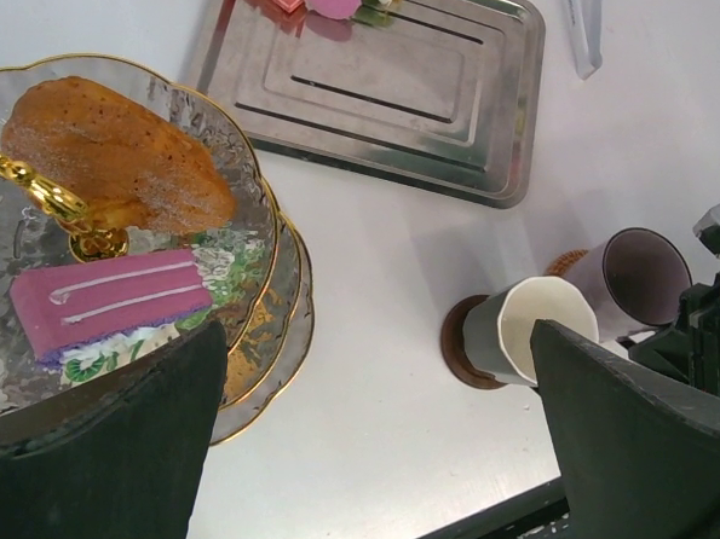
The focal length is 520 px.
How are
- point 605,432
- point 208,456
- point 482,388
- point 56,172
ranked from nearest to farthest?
point 605,432 → point 56,172 → point 208,456 → point 482,388

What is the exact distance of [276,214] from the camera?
240 mm

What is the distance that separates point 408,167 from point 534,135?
148 millimetres

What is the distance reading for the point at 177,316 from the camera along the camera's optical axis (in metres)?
0.228

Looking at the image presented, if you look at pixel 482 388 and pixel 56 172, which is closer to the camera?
pixel 56 172

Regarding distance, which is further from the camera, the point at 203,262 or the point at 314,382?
the point at 314,382

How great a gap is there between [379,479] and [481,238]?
9.73 inches

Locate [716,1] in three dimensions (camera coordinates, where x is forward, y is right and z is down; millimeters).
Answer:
(643, 461, -346)

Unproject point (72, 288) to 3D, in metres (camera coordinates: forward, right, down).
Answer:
(0.198, -0.107, 0.007)

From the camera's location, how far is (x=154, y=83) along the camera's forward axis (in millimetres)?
243

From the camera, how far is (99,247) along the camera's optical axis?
23.5 centimetres

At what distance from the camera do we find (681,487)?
0.074 metres

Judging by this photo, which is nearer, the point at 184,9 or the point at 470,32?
the point at 184,9

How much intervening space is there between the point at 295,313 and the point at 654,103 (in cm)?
48.3

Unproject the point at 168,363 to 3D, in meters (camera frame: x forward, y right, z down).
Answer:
(0.111, -0.040, 0.020)

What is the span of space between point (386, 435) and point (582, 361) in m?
0.374

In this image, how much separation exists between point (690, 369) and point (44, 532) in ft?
1.424

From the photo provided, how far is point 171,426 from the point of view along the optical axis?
11.1 centimetres

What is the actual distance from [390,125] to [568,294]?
0.814ft

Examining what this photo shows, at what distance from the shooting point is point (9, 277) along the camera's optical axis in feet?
0.729

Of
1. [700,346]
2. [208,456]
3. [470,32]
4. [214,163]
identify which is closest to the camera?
[214,163]

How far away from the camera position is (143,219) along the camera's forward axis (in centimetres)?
23.7

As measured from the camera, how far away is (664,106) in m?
0.593
